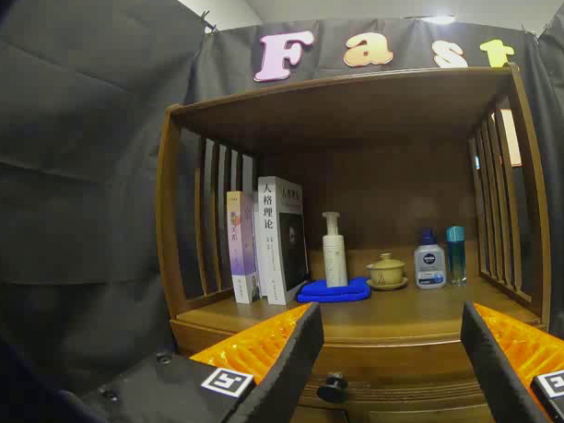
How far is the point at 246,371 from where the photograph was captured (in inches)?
3.69

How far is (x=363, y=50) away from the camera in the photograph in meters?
1.40

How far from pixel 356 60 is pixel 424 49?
38.7 centimetres

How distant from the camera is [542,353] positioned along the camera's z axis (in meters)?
0.07

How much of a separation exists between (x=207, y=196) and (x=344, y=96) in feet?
1.21

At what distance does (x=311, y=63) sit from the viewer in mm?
1503

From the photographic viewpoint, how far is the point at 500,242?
1.384ft

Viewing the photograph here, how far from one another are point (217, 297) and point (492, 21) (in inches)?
112.33

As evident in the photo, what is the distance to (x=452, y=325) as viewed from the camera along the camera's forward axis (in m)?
0.33

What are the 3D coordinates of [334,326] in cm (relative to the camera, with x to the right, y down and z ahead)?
(6.2, 19.3, 41.1)

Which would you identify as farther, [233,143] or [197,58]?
[197,58]

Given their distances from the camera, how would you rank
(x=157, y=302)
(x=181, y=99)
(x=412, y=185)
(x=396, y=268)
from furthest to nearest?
1. (x=181, y=99)
2. (x=157, y=302)
3. (x=412, y=185)
4. (x=396, y=268)

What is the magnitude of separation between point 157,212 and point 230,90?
121.2 centimetres

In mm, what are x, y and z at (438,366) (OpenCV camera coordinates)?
(168, 229, 294)

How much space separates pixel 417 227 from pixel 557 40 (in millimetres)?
1315

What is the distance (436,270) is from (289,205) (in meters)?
0.33

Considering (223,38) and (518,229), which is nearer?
(518,229)

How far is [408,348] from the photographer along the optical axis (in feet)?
1.01

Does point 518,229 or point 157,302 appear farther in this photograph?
point 157,302

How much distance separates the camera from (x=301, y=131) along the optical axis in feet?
1.95

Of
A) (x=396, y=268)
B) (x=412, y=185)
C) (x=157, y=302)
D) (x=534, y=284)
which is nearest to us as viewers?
(x=534, y=284)

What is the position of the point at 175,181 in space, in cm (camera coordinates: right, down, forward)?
(-19.3, -5.4, 51.1)

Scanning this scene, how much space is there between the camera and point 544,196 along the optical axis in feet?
0.83
